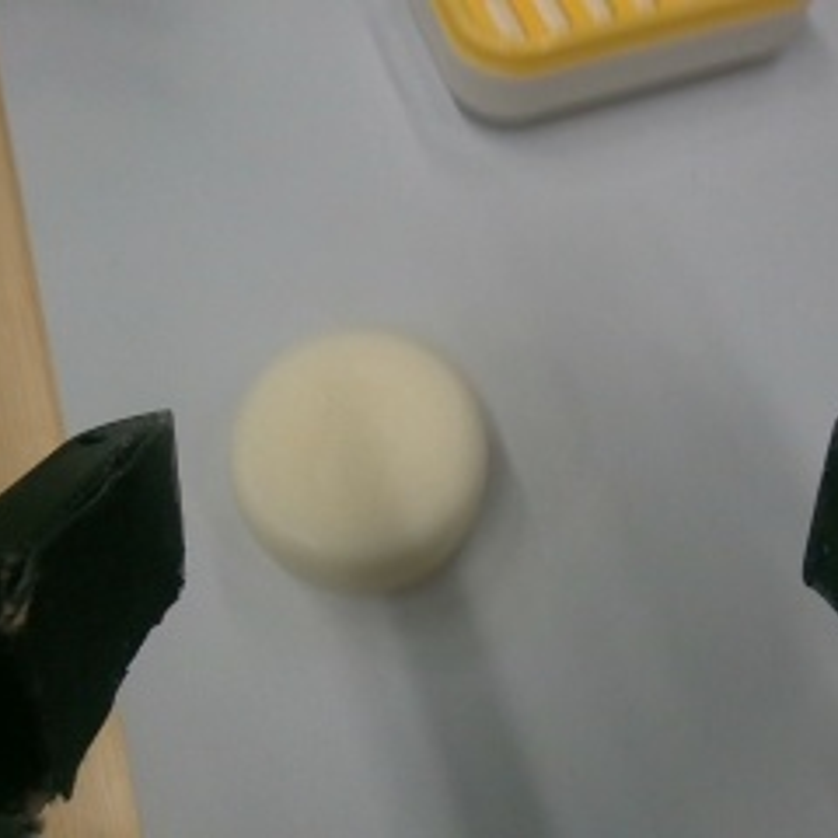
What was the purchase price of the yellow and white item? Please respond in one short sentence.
The price cannot be determined from the photo.
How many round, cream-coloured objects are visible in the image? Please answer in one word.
One
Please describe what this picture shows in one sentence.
A round, cream-coloured object rests on a grey surface between two black gripper fingers, with part of a yellow and white slotted item at the top and a strip of light wood along the left edge.
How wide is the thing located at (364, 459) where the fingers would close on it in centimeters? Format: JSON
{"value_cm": 6.2}
